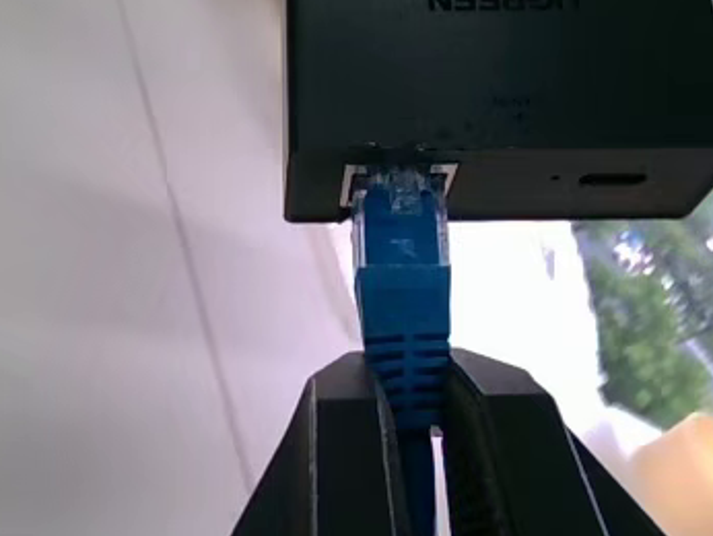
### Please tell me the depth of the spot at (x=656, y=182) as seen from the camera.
10.5 cm

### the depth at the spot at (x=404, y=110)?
9.8 cm

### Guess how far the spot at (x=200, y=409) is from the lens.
24.7 cm

